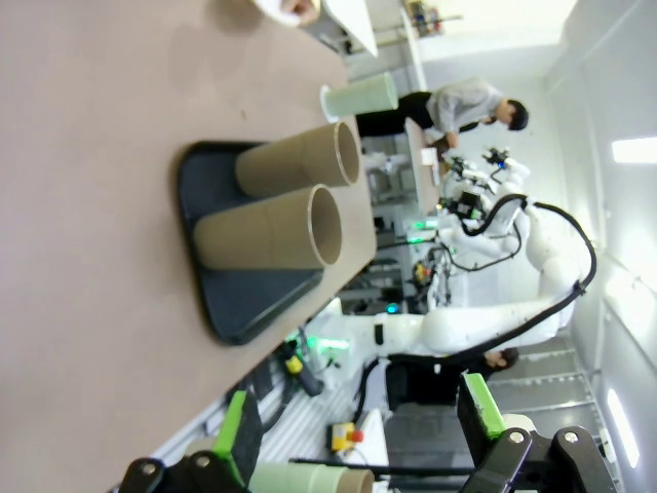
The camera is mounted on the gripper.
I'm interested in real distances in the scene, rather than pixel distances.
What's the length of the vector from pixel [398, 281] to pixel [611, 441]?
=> 3.06m
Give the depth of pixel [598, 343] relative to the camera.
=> 3.47m
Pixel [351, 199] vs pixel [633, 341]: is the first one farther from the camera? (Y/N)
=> N
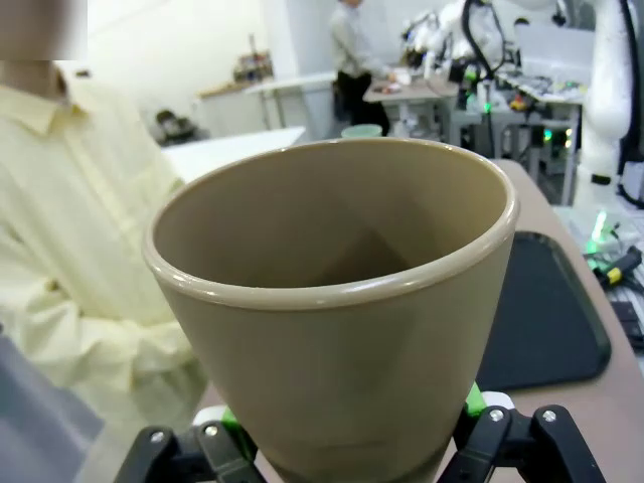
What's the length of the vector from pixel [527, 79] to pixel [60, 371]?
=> 2.75m
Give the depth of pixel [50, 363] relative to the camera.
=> 0.42m
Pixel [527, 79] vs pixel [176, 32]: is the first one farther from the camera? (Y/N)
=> N
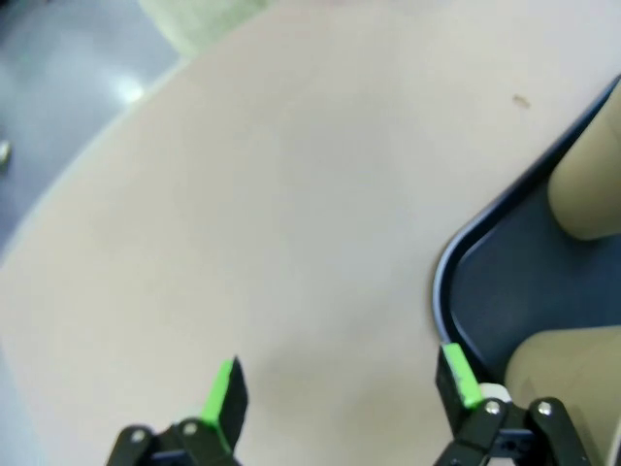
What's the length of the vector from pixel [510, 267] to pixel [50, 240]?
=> 0.43m
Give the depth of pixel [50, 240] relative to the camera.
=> 0.31m
